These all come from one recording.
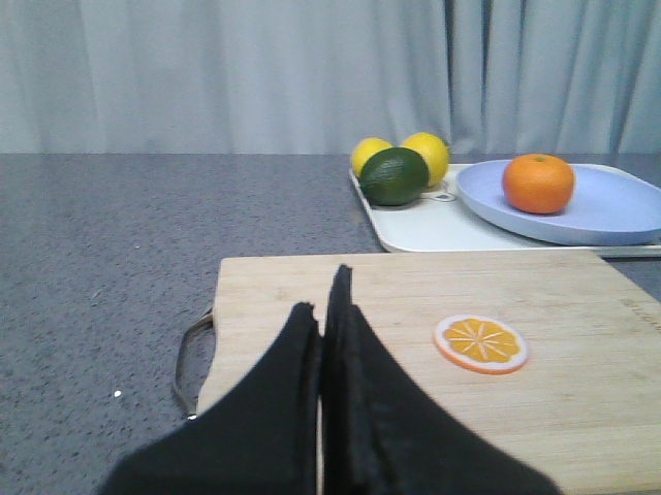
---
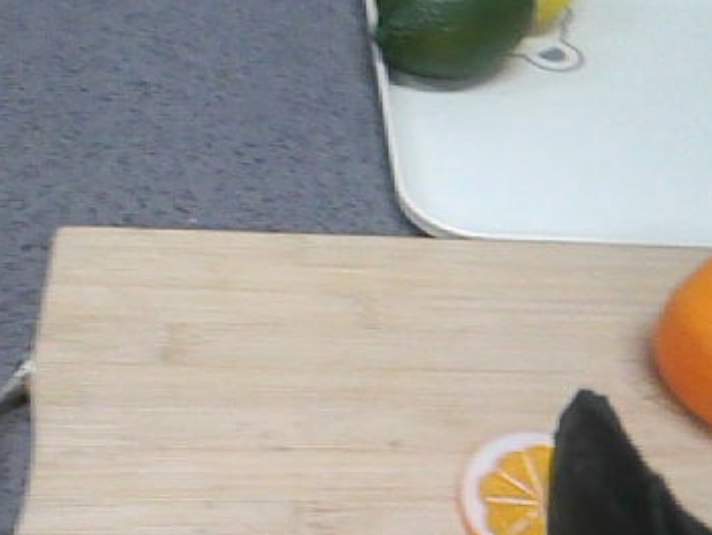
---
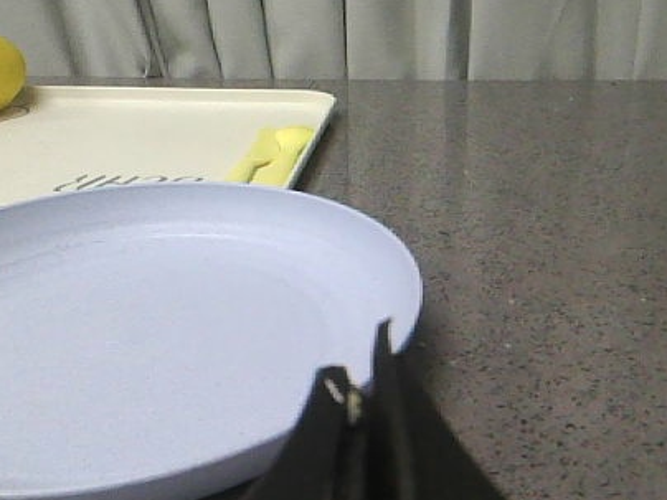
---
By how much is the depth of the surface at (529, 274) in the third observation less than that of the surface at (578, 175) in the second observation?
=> 11.8 cm
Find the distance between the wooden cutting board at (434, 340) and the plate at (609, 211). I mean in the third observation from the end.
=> 36.9 cm
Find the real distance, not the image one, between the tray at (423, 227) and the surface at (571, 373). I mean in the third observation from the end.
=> 24.8 cm
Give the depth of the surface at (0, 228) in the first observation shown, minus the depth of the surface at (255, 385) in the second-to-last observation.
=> 15.3 cm
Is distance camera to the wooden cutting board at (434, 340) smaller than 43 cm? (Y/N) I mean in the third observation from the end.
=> Y
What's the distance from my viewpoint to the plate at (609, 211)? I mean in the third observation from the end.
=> 58.2 cm
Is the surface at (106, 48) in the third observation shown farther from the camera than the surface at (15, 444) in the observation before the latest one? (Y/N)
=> Y
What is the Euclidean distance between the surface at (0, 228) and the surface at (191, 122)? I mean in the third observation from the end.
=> 30.7 cm
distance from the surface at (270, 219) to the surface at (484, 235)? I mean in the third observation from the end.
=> 22.4 cm
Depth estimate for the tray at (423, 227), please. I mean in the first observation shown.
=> 53.2 cm
